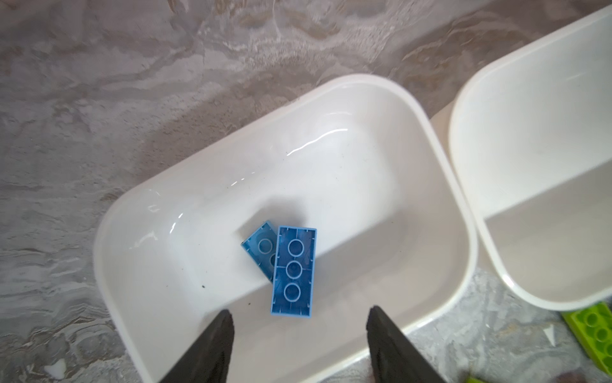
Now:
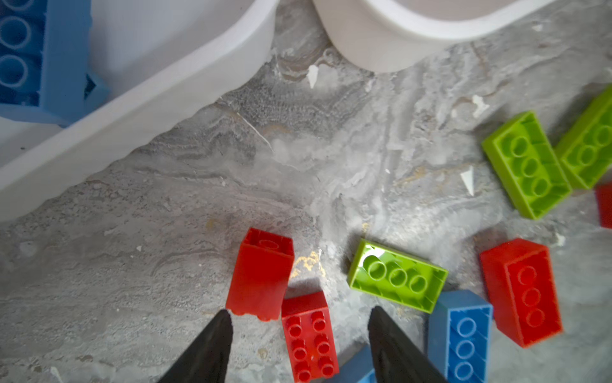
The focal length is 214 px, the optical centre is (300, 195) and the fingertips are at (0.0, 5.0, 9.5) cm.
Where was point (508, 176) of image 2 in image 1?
[582, 337]
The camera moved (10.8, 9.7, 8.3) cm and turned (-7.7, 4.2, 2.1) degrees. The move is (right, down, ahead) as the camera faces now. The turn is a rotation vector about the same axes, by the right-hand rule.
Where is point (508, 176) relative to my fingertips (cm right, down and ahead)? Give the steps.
Match in image 1: (582, 337)
Lens distortion: small, but non-square pixels can throw off triangulation
Estimated depth ≈ 14.4 cm
Right of the camera = (x - centre x) × depth / focal length = (508 - 300) × 14.4 / 214 = 14.0 cm
Down from the camera = (y - centre y) × depth / focal length = (176 - 195) × 14.4 / 214 = -1.3 cm
From the fingertips = (right, down, depth) - fingertips = (14.0, -1.3, 14.4) - (0.0, 5.0, 9.5) = (14.0, -6.3, 4.9) cm
Between the fingers? no
